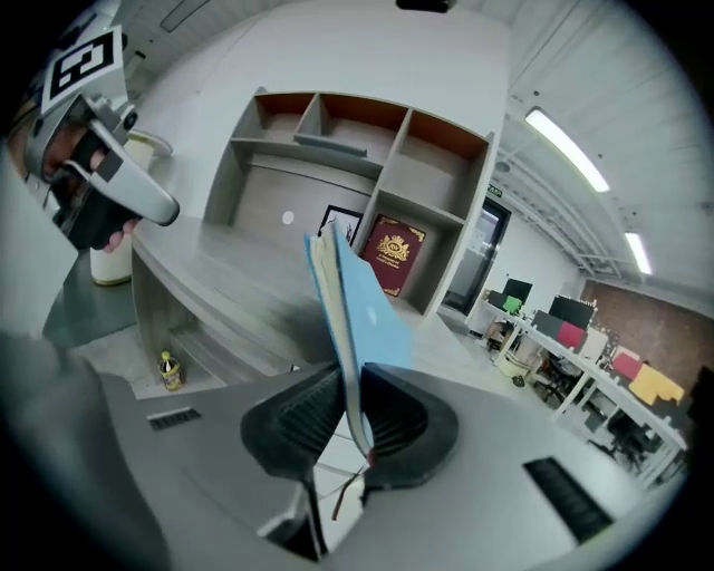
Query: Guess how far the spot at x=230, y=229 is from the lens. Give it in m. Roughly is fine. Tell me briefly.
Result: In camera coordinates, the spot at x=230, y=229 has a depth of 0.56 m.
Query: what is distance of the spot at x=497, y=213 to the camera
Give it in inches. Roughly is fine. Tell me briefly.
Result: Along the camera's viewing axis, the spot at x=497, y=213 is 105 in out.
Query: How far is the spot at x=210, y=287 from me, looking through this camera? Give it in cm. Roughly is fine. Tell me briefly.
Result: Measured from the camera, the spot at x=210, y=287 is 18 cm away.
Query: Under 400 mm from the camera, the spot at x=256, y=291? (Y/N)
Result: Y
